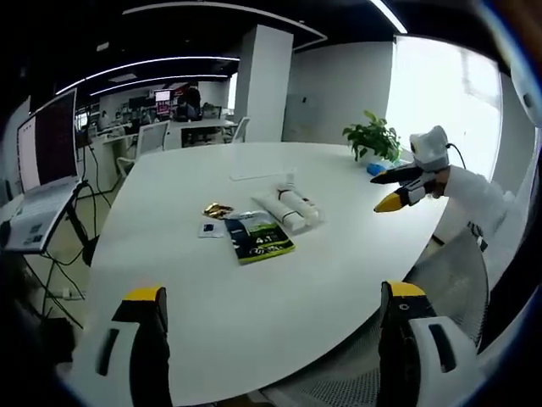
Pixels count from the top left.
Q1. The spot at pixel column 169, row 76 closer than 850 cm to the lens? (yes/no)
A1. Yes

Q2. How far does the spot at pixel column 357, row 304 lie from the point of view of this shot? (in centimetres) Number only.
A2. 24.9

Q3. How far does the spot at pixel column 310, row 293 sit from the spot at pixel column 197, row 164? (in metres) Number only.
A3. 0.711

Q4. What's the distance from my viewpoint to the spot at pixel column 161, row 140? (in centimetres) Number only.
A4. 157.9

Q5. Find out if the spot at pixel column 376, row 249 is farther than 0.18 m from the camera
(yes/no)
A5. Yes

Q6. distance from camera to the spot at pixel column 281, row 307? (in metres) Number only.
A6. 0.246

